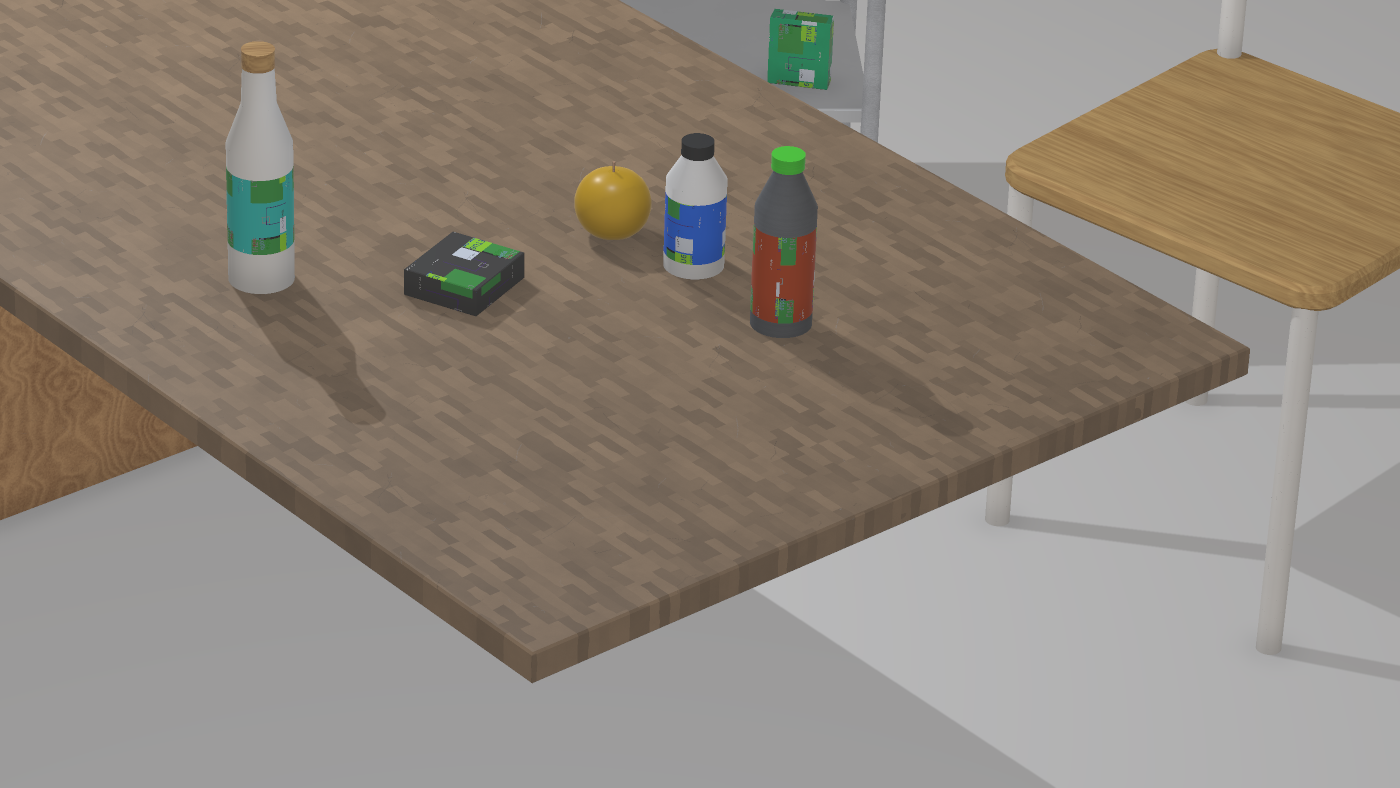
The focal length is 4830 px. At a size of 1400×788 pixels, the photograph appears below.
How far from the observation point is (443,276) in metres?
4.330

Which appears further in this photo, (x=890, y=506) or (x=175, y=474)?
(x=175, y=474)

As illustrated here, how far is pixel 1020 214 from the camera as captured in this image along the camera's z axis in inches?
208.24

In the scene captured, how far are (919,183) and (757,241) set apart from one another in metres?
0.343

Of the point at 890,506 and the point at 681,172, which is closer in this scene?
the point at 890,506

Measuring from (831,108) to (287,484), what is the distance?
167.9cm

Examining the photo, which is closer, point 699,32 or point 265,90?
point 265,90

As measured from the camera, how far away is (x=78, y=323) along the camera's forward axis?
14.079 ft

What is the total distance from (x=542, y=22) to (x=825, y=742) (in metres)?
0.837

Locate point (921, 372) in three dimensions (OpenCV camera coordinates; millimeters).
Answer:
(196, -19, 4264)

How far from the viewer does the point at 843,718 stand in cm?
514.5

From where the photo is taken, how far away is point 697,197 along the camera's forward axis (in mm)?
4355

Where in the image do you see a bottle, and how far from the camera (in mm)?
[695, 211], 4362 mm

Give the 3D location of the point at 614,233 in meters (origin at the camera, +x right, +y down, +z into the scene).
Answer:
(-0.078, -0.147, 4.429)

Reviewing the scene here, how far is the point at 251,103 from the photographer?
426.8cm

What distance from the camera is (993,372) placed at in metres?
4.268

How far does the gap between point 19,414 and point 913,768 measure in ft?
3.606

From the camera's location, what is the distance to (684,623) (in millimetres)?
5296
